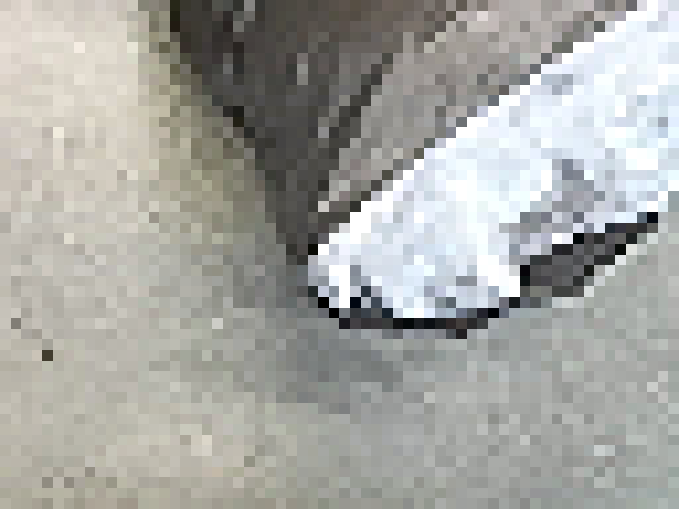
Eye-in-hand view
greater camera distance (the point at (387, 450), the trash bag at pixel (408, 26)): the point at (387, 450)
the point at (652, 100) distance from viewpoint: 19 inches
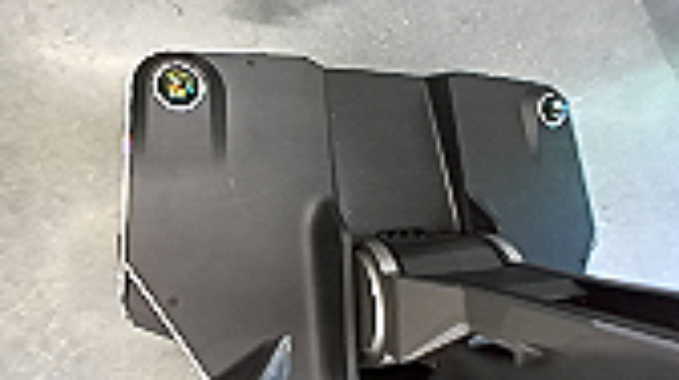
greater camera distance (the point at (559, 196), the dark jointed bar at pixel (434, 317)): the point at (559, 196)
the point at (620, 123) distance from viewpoint: 42 inches
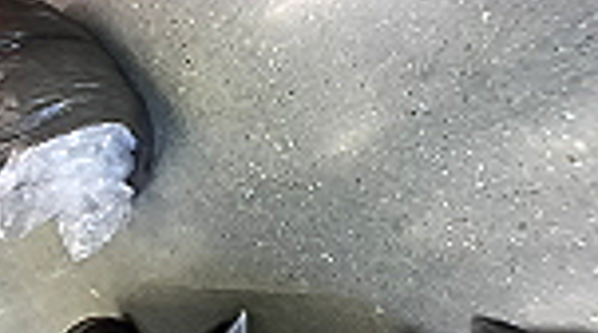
greater camera distance (the point at (560, 132), the trash bag at pixel (65, 69)): the trash bag at pixel (65, 69)
the point at (93, 61) distance from viewpoint: 16 inches
